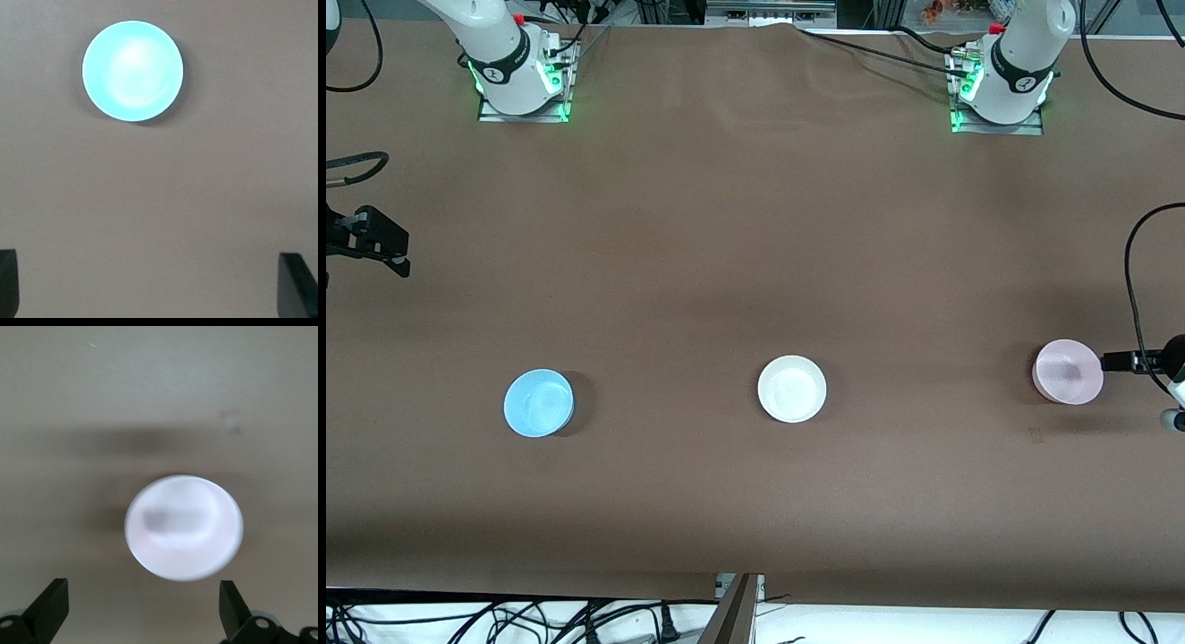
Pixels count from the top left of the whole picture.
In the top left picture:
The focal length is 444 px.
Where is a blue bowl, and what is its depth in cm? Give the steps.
Position in the image: (132, 70)
Endpoints: (81, 71), (183, 71)
Size in pixels = 183 - 81 = 102 px
Actual size ≈ 12.4 cm
Distance from the camera = focal length × actual size / size in pixels = 444 × 12.4 / 102 = 54.0 cm
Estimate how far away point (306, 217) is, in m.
0.576
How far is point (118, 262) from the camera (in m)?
0.578
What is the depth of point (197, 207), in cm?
57.6
